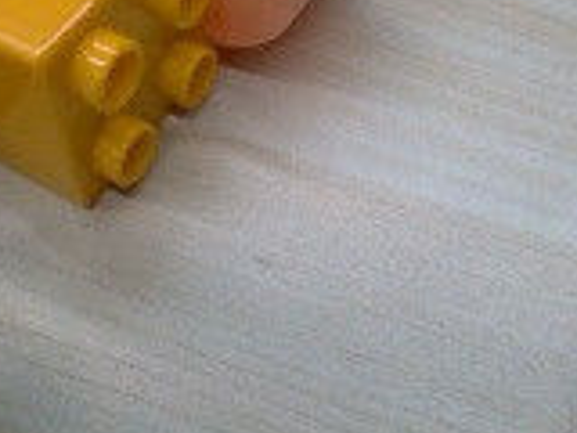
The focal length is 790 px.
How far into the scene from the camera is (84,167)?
0.346 ft

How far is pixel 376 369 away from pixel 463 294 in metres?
0.017

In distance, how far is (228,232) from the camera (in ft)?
0.368

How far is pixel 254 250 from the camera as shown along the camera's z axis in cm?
11.1

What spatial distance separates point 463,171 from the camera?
0.119 metres

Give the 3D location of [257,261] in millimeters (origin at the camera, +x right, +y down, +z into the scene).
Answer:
(-4, 6, 110)

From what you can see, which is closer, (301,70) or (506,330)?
(506,330)

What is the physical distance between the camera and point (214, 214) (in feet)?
0.373

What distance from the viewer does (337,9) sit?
0.135 metres

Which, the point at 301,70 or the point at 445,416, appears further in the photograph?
the point at 301,70

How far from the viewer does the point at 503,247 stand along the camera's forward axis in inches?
4.45

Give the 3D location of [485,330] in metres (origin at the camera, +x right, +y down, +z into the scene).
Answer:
(0.026, 0.015, 0.106)

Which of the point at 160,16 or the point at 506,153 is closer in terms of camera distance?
the point at 160,16

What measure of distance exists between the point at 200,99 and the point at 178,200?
0.015m

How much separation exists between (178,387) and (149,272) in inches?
0.69

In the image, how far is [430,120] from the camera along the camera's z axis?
124 mm
